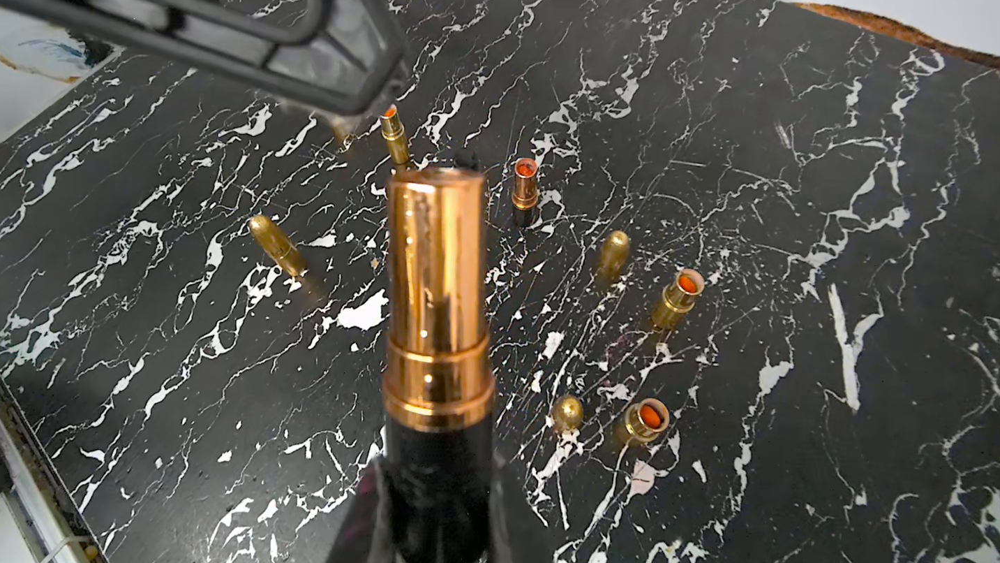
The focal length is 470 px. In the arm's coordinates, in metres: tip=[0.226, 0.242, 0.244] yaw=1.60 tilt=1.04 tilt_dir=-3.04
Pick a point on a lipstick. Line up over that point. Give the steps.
Lipstick: at (439, 301)
Spot straight below the gripper: (449, 483)
Error right in the image ≈ 0.004 m
Error up in the image ≈ 0.019 m
Image right, in the arm's axes = (cos(yaw), sin(yaw)) = (cos(1.60), sin(1.60)) = (-0.029, 1.000)
Image up, in the arm's axes = (-sin(yaw), cos(yaw)) = (-1.000, -0.029)
Move = error right · image right + error up · image up = 0.004 · (-0.029, 1.000) + 0.019 · (-1.000, -0.029) = (-0.019, 0.003) m
Target = tip + move = (0.226, 0.242) + (-0.019, 0.003) = (0.207, 0.245) m
Length of the move = √((-0.019)² + 0.003²) = 0.019 m
Lined up before moving (within 0.02 m)? 0.019 < 0.02, so yes
